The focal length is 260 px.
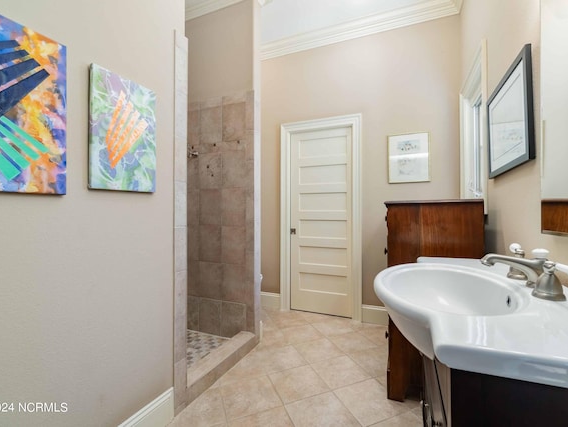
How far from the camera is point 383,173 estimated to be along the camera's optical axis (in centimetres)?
254

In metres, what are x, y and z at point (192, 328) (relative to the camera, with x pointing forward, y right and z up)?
(2.55, -0.87, -1.10)

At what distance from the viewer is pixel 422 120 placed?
2.40 meters

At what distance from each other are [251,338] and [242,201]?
1.13m

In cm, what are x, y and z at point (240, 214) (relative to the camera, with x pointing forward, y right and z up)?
(228, -37, -1)

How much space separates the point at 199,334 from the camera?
246 centimetres

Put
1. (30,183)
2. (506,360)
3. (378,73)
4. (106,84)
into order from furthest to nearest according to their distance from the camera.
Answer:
(378,73) → (106,84) → (30,183) → (506,360)

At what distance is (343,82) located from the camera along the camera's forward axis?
2.70 metres

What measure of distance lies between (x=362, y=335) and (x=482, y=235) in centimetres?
139

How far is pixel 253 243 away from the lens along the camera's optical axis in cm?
220

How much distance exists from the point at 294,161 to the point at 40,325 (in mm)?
2413

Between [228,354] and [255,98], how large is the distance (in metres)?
2.00

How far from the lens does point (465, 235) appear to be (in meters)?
1.44

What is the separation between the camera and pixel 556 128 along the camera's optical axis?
0.83m

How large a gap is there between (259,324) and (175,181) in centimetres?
143

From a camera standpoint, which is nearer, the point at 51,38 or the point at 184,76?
the point at 51,38

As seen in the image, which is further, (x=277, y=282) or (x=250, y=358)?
(x=277, y=282)

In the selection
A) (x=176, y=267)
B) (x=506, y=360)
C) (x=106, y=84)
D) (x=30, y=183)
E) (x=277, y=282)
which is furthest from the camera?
(x=277, y=282)

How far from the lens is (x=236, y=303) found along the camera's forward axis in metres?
2.28

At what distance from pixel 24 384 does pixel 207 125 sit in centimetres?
204

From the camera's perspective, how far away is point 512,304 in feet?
2.33

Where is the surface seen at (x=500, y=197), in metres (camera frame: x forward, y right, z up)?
(1.41, 1.22, 0.09)

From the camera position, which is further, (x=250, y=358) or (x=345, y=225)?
(x=345, y=225)
